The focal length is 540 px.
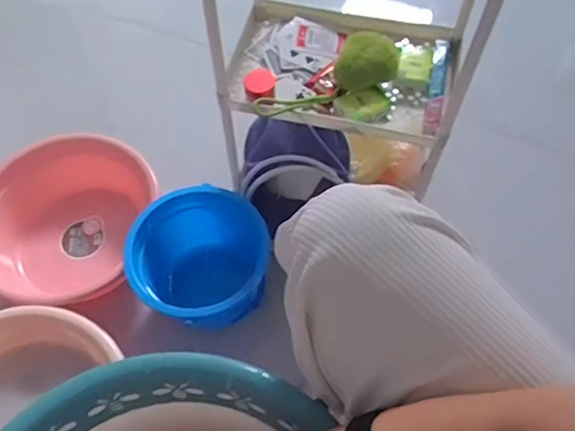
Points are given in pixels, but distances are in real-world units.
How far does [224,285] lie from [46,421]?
42.9 cm

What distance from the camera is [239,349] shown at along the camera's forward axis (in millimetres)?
869

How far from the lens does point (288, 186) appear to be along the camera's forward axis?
2.893ft

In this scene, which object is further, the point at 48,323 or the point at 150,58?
the point at 150,58

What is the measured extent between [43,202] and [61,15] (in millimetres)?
1351

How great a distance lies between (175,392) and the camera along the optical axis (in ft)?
1.564

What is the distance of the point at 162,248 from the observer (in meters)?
0.840

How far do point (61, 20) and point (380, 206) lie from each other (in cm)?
201.1

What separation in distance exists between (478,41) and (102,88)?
188.1cm

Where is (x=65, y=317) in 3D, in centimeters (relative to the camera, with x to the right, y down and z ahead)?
(-31.1, 14.3, 75.5)

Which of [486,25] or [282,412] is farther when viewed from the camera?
[486,25]

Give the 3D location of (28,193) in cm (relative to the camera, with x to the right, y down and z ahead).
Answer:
(-44.6, -3.8, 92.6)

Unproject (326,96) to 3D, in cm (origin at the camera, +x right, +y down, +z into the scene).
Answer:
(5.2, -15.9, 72.9)

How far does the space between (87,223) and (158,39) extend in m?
1.329

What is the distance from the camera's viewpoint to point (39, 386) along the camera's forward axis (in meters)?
0.819

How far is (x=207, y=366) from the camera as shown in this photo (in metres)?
0.453

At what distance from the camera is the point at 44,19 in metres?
1.908

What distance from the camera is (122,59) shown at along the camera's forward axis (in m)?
2.185

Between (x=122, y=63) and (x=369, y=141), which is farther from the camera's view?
(x=122, y=63)

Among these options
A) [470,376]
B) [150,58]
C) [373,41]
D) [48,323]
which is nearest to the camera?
[470,376]

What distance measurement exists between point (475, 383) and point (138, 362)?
0.271 metres

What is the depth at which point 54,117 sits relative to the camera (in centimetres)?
196.4

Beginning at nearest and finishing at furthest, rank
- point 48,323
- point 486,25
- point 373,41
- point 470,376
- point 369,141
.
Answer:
point 470,376, point 486,25, point 373,41, point 48,323, point 369,141
